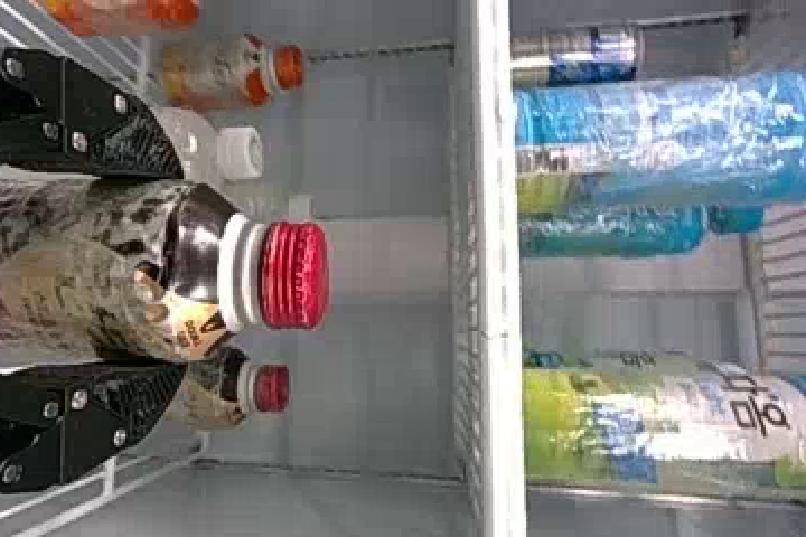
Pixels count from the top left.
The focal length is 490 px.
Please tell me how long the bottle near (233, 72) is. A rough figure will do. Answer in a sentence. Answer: It comes to about 13cm.
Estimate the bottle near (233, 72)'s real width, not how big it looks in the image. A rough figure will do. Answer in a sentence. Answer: That'd be about 6cm.
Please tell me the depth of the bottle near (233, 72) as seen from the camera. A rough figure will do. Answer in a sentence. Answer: It's about 43cm away.
